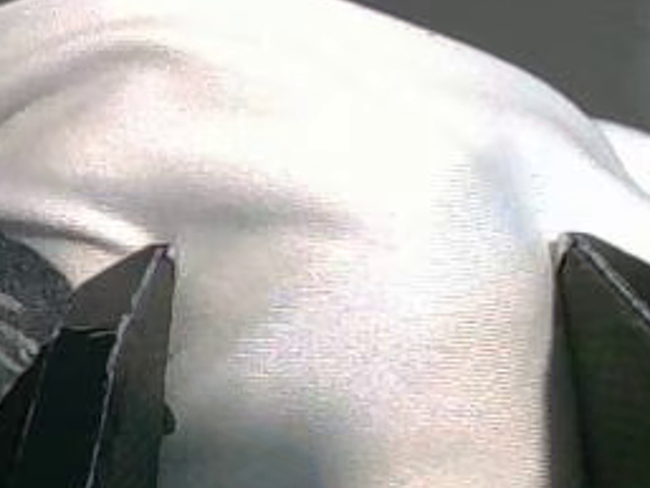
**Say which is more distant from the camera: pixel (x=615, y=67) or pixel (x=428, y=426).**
Pixel (x=615, y=67).

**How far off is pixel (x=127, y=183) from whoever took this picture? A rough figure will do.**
110 millimeters.

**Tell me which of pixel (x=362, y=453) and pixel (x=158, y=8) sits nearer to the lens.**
Pixel (x=362, y=453).

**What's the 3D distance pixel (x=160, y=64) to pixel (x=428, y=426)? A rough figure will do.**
48 millimeters.

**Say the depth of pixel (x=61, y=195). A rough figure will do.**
112 millimeters.

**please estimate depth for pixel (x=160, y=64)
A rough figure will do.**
114 millimeters.

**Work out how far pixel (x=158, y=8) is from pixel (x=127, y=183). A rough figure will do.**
23 millimeters.

